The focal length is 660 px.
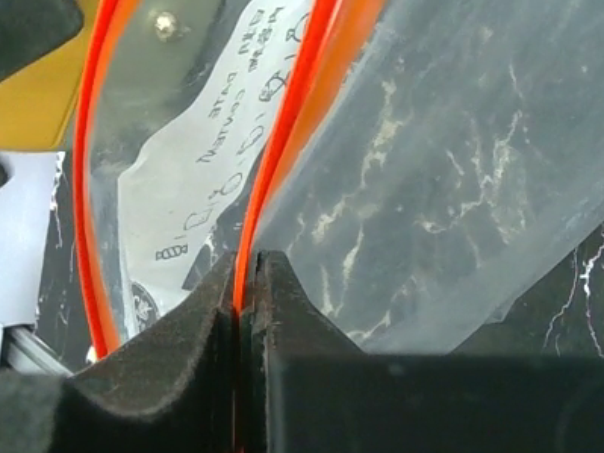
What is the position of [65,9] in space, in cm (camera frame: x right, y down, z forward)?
(-6.2, -5.7, 16.8)

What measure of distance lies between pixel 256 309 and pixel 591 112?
0.243 m

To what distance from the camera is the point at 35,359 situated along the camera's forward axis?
0.648 meters

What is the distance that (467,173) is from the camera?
334 millimetres

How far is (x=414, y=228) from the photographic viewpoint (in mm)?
357

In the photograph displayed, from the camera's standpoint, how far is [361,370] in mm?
36

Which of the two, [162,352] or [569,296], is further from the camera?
[569,296]

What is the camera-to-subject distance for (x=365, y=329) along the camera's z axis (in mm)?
378

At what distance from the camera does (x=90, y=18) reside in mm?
384

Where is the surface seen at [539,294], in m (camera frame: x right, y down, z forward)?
(0.110, 0.031, 0.310)

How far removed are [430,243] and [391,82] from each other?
8.7 centimetres

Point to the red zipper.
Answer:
[323, 46]

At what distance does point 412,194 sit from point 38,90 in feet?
0.776

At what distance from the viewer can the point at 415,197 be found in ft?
1.170

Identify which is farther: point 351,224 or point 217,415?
point 351,224

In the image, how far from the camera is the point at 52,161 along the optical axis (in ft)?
2.109

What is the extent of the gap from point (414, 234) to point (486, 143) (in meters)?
0.064

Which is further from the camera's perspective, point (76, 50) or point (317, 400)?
point (76, 50)
